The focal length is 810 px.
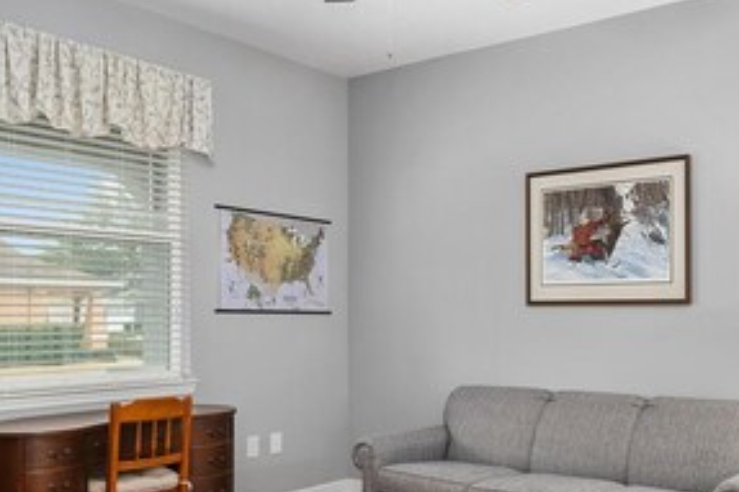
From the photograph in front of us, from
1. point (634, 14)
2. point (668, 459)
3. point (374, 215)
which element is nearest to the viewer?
point (668, 459)

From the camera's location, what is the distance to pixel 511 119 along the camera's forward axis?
4651 mm

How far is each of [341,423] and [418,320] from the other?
89 cm

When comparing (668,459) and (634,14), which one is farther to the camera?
(634,14)

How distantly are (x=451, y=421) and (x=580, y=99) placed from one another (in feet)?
6.25

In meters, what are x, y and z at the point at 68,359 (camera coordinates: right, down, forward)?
(-1.41, 0.56, 4.11)

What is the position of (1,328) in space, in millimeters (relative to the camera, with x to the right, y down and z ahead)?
(-1611, 383, 3890)

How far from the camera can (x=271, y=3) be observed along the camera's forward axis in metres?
4.29

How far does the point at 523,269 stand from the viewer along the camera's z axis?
14.8 ft

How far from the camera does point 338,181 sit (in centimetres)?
541

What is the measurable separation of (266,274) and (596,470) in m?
2.23

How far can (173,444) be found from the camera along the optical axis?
12.3 feet

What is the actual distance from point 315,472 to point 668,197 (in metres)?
2.73

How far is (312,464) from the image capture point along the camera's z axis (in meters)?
5.07

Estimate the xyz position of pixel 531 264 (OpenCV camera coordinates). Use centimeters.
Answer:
(91, 10, 444)

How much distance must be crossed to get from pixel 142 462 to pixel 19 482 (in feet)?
1.51

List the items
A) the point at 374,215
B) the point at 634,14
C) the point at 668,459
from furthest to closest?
the point at 374,215
the point at 634,14
the point at 668,459

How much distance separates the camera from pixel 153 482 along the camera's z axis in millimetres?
3603

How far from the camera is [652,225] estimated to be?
398 centimetres

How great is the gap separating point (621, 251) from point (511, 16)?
4.47ft

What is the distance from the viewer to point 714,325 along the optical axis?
3.73 metres

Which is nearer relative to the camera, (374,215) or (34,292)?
(34,292)
